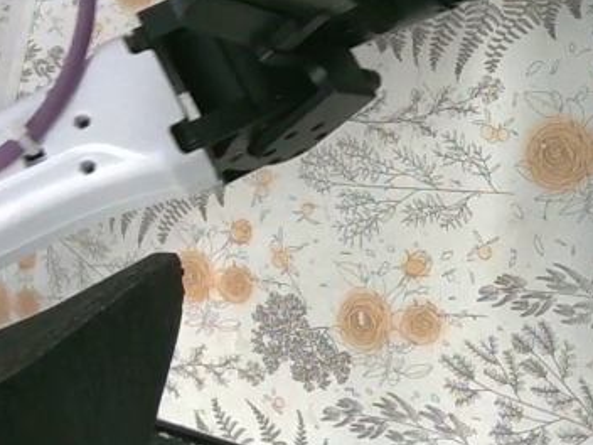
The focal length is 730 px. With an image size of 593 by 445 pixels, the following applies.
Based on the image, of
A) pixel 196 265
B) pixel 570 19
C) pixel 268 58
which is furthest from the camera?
pixel 196 265

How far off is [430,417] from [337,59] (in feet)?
0.90

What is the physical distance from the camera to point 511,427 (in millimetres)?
452

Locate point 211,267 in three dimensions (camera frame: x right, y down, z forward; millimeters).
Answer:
(-62, 33, 565)

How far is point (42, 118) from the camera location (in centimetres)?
29.5

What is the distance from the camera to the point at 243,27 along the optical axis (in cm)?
24.9

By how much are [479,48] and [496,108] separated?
42 mm

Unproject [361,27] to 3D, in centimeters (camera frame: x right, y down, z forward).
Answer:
(2.5, -7.6, 27.9)

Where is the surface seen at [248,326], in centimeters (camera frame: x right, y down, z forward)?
(-3.3, 7.5, 54.8)

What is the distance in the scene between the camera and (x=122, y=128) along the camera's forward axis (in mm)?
294

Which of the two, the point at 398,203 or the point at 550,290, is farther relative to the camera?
the point at 398,203

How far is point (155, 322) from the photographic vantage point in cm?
13.9

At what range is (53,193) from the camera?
0.30 meters

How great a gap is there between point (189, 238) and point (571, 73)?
307 mm

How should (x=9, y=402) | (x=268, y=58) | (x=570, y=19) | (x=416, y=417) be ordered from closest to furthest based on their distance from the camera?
1. (x=9, y=402)
2. (x=268, y=58)
3. (x=570, y=19)
4. (x=416, y=417)

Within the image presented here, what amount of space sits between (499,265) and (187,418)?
0.891ft

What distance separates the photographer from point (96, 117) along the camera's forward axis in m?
0.29

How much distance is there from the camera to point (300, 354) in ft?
1.73

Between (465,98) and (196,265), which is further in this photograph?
(196,265)

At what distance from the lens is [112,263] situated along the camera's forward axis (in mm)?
613

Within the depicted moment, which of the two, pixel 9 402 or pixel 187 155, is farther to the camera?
pixel 187 155

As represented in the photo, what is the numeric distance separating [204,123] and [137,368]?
0.573 ft

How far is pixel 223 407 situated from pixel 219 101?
0.32 m
